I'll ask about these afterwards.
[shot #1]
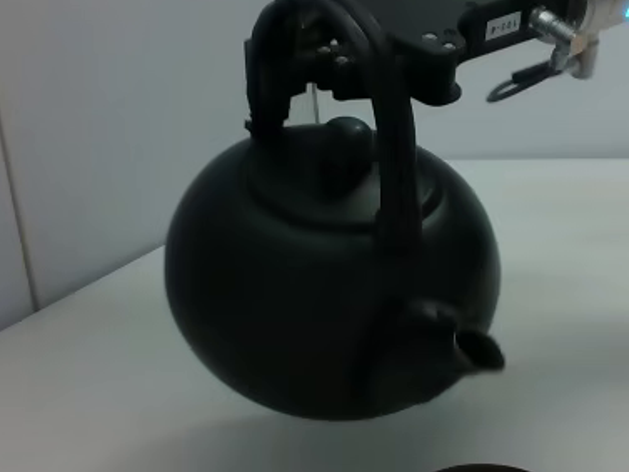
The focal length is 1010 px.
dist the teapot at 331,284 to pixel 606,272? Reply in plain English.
About 12.6in, straight-line.

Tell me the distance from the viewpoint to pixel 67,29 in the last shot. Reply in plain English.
Roughly 26.2in.

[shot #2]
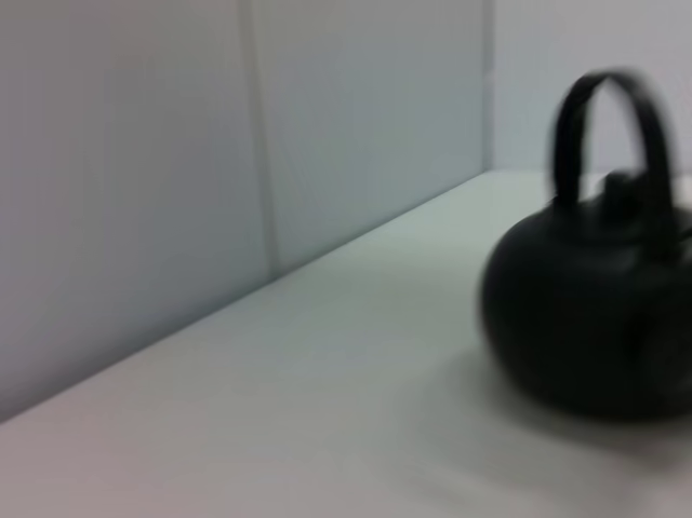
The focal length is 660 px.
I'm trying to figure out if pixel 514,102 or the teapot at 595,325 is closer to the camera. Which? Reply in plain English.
That's the teapot at 595,325.

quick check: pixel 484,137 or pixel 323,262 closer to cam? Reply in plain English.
I'd say pixel 323,262.

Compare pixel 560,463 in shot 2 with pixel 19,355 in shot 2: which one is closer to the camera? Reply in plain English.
That's pixel 560,463 in shot 2.

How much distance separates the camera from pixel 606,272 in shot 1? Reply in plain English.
Its depth is about 23.8in.

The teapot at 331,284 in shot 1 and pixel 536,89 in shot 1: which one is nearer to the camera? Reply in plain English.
the teapot at 331,284 in shot 1

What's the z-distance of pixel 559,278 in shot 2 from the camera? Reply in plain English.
Somewhere near 11.6in.

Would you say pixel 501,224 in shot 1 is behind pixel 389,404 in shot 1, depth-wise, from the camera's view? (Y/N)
Y

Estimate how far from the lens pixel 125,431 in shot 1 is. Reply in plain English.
Maybe 18.5in.

